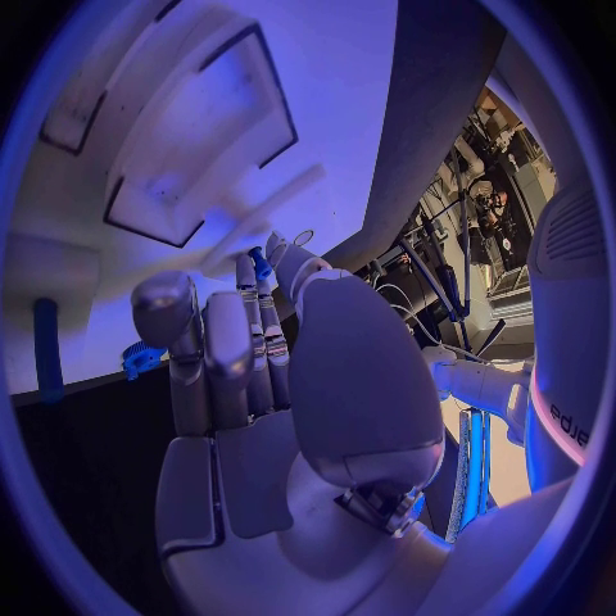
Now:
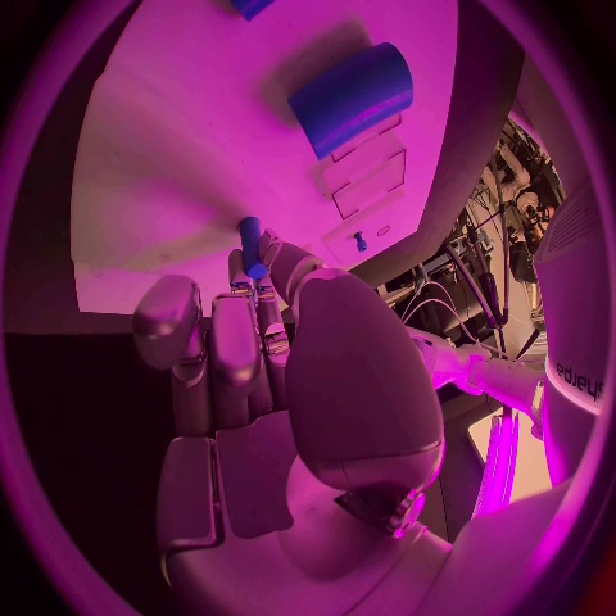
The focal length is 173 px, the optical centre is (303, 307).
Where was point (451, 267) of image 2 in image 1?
[404, 259]
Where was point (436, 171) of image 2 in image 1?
[386, 139]
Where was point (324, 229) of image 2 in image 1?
[192, 256]
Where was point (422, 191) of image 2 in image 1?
[364, 172]
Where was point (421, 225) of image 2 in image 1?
[368, 221]
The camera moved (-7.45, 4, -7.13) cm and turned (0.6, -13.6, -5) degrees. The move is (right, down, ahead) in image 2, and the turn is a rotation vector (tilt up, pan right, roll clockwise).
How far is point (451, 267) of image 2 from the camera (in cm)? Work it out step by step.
Match in image 1: (404, 259)
Lens distortion: too large to triangulate
Estimated depth ~ 113.2 cm
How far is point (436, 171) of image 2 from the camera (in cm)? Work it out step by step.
Match in image 1: (386, 139)
Lens distortion: too large to triangulate
Estimated depth ~ 16.2 cm
